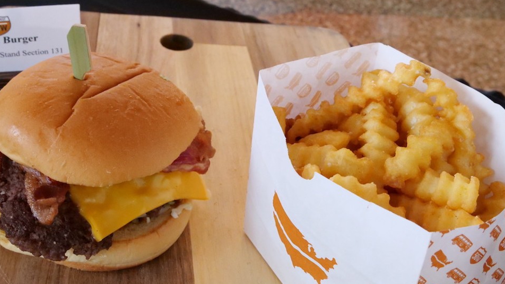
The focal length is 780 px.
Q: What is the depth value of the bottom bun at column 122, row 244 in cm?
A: 38.0 cm
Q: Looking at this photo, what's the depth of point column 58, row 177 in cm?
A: 35.6 cm
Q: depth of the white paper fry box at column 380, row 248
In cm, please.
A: 30.9 cm
